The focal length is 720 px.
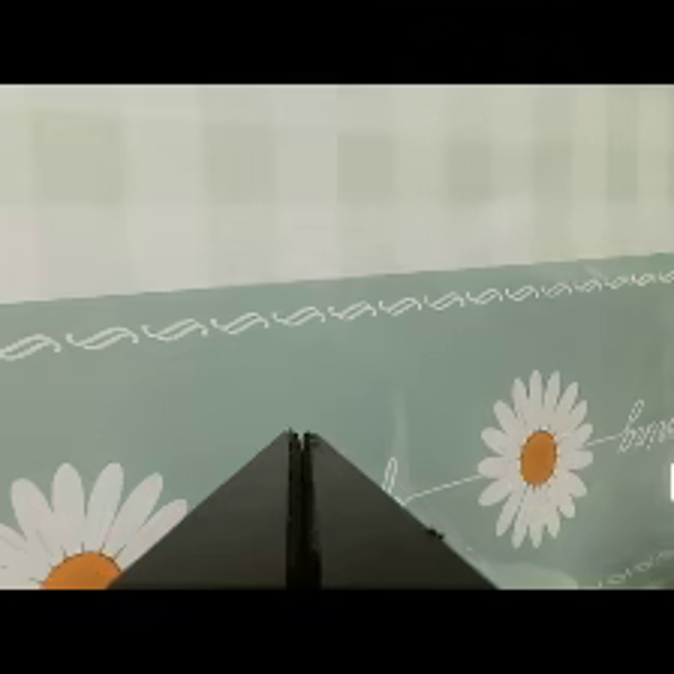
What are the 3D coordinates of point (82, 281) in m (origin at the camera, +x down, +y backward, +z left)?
(-0.029, -0.308, 0.099)

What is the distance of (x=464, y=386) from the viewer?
437mm

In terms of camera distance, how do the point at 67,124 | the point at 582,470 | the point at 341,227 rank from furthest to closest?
the point at 582,470, the point at 341,227, the point at 67,124

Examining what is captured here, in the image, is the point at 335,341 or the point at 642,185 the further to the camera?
the point at 642,185

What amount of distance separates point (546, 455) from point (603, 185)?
0.618ft

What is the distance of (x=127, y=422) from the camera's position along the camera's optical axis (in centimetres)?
32.4

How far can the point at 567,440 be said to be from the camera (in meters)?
0.495

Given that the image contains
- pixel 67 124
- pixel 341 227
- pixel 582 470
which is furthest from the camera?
pixel 582 470

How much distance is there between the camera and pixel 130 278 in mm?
319

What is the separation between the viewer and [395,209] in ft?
1.300

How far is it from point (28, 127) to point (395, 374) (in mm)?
223

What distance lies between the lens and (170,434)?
0.336m

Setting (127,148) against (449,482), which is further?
(449,482)

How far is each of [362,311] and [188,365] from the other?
10.3 centimetres

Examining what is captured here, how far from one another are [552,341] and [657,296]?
0.122 metres

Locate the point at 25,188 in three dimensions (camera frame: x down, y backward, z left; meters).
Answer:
(-0.065, -0.292, 0.117)

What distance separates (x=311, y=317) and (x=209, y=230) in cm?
7.1

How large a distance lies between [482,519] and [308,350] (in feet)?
0.571

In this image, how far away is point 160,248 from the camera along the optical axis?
0.325 metres

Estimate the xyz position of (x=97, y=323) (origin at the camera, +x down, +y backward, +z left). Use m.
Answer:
(-0.011, -0.313, 0.094)

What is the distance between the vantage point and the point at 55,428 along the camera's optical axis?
307 millimetres

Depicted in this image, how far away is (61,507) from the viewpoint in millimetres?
311

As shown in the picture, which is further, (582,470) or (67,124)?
(582,470)
